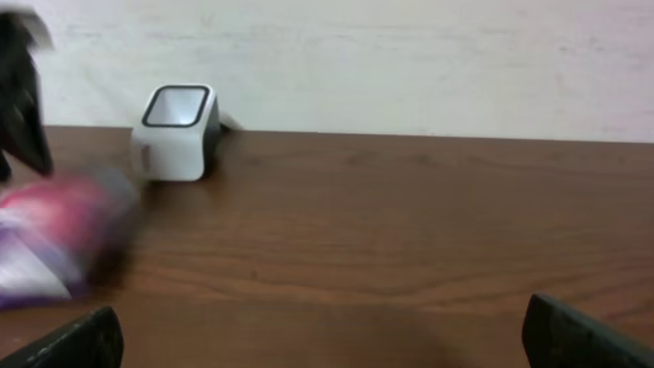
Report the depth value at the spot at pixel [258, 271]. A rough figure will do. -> 14 inches
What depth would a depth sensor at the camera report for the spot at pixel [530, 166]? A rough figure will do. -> 21 inches
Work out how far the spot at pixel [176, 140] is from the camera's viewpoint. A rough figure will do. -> 18 inches
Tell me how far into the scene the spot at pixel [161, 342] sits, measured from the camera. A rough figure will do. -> 11 inches
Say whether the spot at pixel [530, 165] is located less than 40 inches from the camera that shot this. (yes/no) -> yes
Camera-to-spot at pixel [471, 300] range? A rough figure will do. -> 13 inches
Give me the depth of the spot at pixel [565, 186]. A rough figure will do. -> 19 inches
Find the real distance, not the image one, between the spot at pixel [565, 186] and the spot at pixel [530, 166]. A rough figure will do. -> 2 inches
